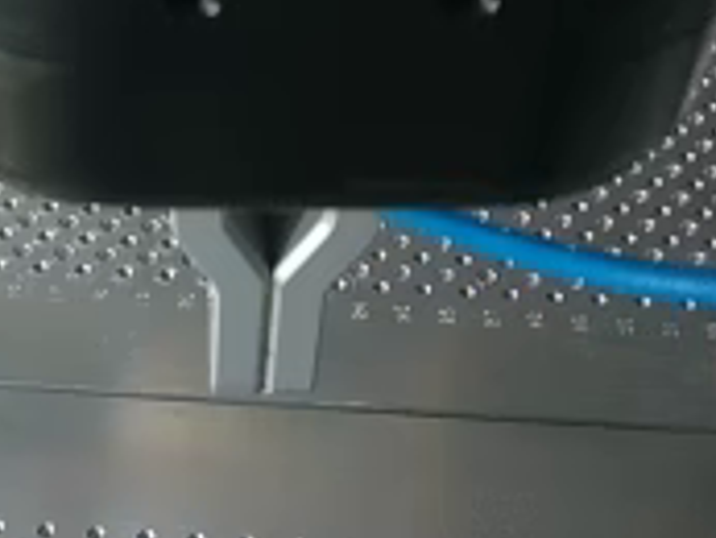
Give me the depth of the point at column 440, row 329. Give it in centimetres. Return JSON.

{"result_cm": 58.1}

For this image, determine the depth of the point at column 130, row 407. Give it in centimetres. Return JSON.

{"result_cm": 52.9}

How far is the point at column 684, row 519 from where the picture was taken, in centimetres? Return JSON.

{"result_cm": 53.1}

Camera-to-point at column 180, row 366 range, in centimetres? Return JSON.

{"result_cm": 54.7}

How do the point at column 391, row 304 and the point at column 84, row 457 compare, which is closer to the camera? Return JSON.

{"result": "point at column 84, row 457"}

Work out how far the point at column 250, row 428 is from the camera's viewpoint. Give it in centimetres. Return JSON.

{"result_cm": 53.0}

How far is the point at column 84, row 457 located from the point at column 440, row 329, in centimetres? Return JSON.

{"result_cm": 17.3}

